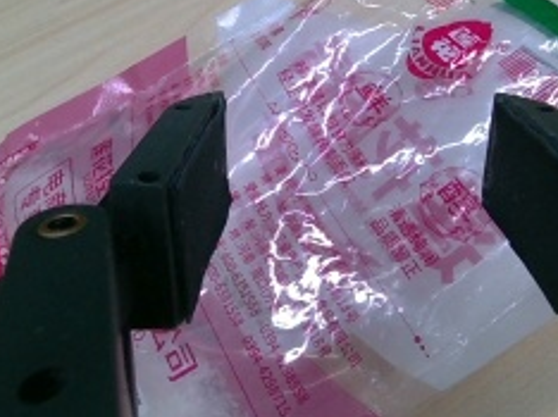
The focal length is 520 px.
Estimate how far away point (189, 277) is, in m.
0.081
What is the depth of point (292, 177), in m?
0.151
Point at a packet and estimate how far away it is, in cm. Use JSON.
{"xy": [370, 294], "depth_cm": 13.4}
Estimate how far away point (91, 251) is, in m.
0.066
